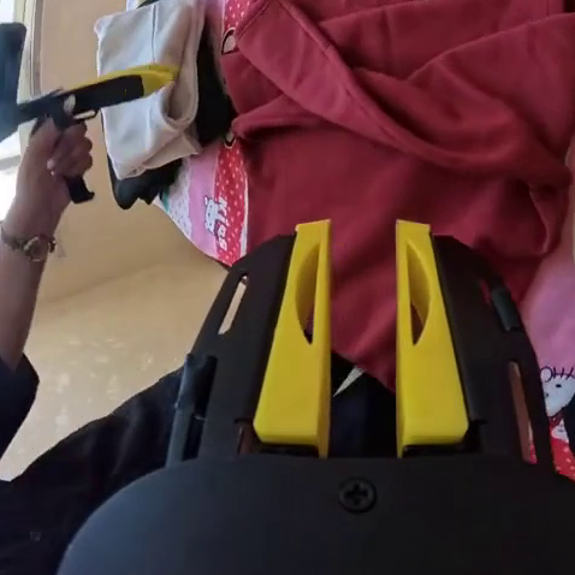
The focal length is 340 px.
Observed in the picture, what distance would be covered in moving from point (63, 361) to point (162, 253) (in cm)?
85.4

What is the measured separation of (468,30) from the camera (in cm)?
23.8

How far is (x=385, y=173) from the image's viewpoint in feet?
1.241

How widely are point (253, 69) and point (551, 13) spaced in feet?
1.331

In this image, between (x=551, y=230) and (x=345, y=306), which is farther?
(x=345, y=306)

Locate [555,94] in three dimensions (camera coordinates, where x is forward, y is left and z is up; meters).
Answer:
(0.201, -0.231, 0.166)

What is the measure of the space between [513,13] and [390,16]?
139 millimetres

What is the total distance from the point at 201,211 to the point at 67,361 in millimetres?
1177

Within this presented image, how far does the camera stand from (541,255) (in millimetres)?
279

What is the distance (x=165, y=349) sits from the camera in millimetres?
1561

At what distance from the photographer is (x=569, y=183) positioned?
0.778 ft

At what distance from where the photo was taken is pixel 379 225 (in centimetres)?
41.0

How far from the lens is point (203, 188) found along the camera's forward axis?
730mm

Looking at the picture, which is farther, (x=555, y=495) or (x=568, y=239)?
(x=568, y=239)

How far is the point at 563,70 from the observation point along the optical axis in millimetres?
183

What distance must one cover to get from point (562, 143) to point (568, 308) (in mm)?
176

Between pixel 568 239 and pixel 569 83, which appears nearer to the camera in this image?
pixel 569 83

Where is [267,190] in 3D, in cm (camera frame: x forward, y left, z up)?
(54.8, 3.6, 15.8)

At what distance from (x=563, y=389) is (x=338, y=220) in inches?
14.35

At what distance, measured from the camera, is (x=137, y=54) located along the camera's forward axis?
53.6cm

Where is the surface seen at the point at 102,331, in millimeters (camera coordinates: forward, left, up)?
(1590, 922, -237)

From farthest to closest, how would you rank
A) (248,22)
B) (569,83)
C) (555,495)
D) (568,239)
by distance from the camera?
(248,22) > (568,239) > (569,83) > (555,495)

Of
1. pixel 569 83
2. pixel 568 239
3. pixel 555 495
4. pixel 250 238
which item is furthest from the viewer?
pixel 250 238
